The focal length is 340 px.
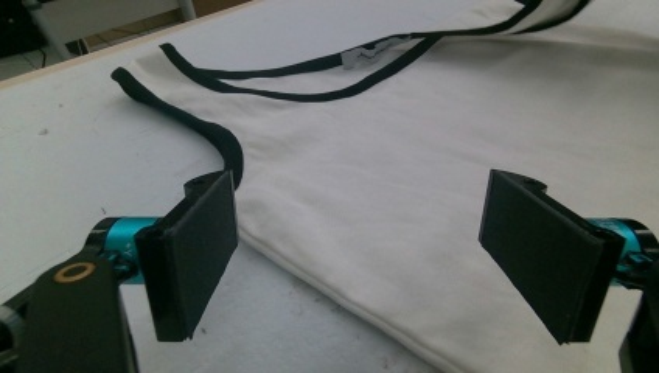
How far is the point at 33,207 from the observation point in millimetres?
169

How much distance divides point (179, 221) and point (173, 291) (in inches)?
0.56

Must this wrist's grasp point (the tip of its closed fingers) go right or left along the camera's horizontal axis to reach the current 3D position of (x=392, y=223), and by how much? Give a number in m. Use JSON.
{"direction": "right", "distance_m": 0.019}

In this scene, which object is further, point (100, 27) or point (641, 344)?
point (100, 27)

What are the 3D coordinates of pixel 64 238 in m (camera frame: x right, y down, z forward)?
(-0.122, 0.024, 0.154)

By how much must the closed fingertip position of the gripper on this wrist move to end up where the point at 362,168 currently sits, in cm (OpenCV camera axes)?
(0.8, -1.7, 6.7)

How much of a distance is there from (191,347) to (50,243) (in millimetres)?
91

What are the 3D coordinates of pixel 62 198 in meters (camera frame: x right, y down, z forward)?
(-0.138, 0.006, 0.173)

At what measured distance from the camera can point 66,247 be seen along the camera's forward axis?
150 mm

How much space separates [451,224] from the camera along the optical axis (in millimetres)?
151

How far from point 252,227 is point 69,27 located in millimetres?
1685

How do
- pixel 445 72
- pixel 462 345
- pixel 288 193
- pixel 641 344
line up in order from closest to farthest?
pixel 641 344 < pixel 462 345 < pixel 288 193 < pixel 445 72

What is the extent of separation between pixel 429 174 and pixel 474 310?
0.073 meters

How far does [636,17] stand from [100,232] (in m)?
0.469

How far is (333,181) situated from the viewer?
17.4cm

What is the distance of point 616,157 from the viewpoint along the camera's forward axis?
179mm

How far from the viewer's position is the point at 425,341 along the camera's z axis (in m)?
0.116

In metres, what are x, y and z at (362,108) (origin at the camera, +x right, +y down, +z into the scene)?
(0.022, -0.052, 0.223)

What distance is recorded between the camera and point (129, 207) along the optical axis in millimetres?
166

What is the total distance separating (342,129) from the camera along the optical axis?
207mm

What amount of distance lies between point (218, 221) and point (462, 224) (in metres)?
0.109

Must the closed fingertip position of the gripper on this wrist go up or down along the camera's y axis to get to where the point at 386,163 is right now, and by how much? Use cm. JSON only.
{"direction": "up", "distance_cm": 2.0}

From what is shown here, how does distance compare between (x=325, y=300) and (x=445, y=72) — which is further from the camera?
(x=445, y=72)

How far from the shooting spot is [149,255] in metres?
0.066

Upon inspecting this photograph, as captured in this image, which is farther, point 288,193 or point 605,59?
point 605,59

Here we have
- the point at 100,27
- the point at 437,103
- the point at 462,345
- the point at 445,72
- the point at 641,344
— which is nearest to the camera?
the point at 641,344

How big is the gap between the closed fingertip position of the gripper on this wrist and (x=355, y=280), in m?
0.035
